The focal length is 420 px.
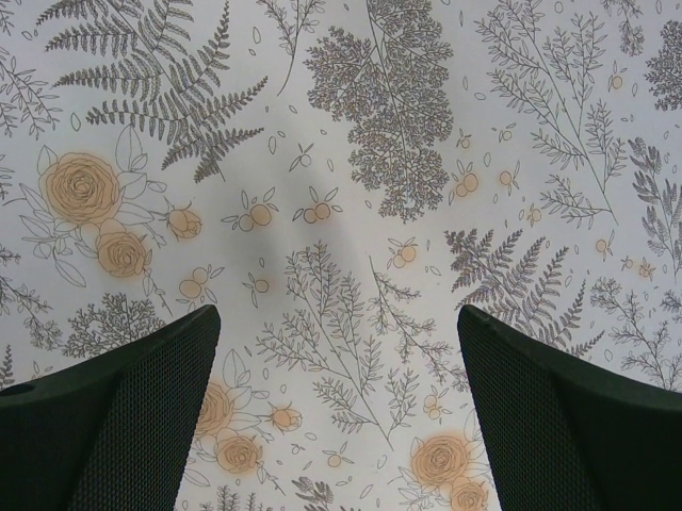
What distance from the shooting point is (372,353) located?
0.27 metres

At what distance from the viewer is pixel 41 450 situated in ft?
0.20

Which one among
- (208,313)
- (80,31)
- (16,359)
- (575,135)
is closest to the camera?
(208,313)

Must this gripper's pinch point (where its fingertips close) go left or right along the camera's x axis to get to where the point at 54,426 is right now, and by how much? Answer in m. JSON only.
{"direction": "left", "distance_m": 0.043}

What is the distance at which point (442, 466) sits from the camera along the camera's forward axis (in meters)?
0.30

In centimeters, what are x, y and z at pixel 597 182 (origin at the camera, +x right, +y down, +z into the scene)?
(17.2, -5.2, 27.8)

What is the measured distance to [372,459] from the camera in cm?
28.8

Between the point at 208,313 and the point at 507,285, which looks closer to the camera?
the point at 208,313

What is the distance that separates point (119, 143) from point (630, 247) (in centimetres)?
33.5

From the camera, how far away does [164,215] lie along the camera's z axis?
239 millimetres

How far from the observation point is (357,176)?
0.25 m

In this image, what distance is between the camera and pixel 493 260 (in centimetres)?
27.6

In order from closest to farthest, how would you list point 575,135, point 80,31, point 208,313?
point 208,313, point 80,31, point 575,135

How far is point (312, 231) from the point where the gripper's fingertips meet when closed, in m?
0.11

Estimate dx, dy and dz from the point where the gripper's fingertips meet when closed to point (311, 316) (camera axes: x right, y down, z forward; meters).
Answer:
(-0.017, 0.016, 0.114)

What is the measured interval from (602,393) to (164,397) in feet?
0.31

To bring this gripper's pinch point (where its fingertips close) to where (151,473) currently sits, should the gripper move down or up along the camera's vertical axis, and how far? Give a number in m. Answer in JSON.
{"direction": "down", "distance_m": 0.031}

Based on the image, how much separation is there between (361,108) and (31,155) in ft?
0.60

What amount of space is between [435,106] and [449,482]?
26.0 centimetres

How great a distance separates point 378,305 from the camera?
0.27 meters

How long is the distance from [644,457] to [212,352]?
0.12m

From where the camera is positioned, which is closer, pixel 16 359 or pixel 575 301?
pixel 16 359

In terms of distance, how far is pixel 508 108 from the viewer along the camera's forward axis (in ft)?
0.85

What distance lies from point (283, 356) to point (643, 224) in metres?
0.26

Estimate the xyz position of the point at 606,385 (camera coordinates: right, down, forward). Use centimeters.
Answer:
(5.0, 2.4, 7.8)

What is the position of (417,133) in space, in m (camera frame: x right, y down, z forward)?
(0.046, -0.077, 0.253)
